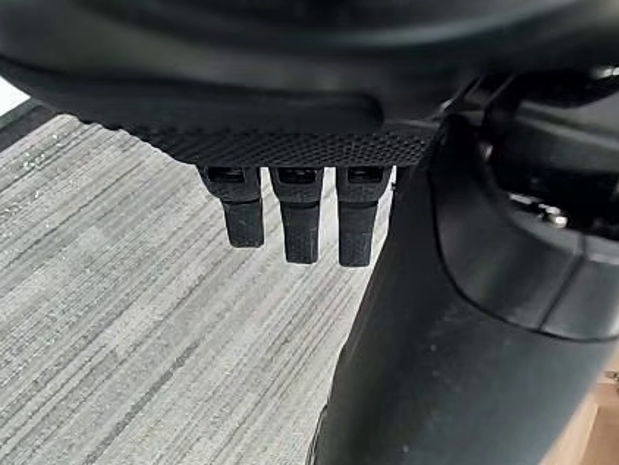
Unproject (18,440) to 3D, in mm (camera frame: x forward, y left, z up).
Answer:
(514, 324, -234)

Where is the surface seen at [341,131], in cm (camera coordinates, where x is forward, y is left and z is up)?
(6.7, -0.5, 1.5)

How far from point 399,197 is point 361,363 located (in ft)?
0.08

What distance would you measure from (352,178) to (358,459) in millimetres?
80

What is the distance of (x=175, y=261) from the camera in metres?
0.62

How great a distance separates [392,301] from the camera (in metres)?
0.06

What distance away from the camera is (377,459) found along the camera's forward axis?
0.07 meters

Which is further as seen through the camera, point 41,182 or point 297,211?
point 41,182

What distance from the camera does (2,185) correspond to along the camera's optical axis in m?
0.54

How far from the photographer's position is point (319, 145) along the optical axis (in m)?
0.10

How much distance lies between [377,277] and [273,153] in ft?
0.16

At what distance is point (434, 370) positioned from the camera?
0.185ft

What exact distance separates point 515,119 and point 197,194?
24.79 inches

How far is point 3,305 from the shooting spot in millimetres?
525

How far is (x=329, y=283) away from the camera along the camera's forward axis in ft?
2.46

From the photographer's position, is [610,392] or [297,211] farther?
[610,392]

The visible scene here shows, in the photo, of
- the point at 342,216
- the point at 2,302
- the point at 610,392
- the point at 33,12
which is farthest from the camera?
the point at 610,392

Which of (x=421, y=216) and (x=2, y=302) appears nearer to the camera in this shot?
(x=421, y=216)

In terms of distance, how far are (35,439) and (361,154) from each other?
23.21 inches

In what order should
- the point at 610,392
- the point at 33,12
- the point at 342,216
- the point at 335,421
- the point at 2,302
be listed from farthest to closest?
the point at 610,392, the point at 2,302, the point at 342,216, the point at 335,421, the point at 33,12

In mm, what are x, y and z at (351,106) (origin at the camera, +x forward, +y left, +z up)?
(59, -6, 17)

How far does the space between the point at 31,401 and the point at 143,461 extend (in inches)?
5.95

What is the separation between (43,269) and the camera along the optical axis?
21.59 inches
